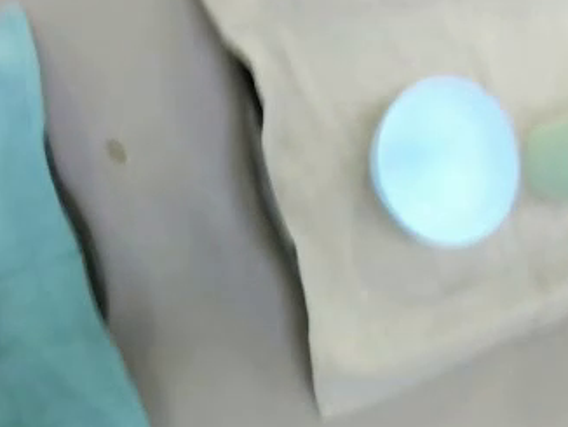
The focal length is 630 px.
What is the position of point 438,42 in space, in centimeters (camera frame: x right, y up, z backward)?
(12.4, 13.7, -48.5)

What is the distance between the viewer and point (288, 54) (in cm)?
46.0

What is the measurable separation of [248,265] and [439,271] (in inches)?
5.85

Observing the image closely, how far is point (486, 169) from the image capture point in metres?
0.452

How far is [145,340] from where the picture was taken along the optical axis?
0.437m

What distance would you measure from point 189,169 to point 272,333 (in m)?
0.139

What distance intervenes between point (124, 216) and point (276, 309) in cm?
13.4

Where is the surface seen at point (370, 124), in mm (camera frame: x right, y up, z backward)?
(64, 66, -463)

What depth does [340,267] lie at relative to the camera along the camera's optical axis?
1.508 feet

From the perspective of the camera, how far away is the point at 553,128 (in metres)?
0.470

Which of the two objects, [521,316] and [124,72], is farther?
[521,316]

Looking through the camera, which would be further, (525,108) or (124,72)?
(525,108)

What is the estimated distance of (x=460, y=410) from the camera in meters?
0.542

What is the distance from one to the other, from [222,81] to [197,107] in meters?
0.027

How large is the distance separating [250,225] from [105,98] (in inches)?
5.47

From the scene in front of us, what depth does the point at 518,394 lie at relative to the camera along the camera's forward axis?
550mm

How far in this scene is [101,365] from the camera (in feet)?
1.313

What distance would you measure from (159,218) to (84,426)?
0.155 m

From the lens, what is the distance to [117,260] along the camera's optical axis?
1.402ft

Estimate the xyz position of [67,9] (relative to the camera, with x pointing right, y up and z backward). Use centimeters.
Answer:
(-14.6, 14.7, -41.0)
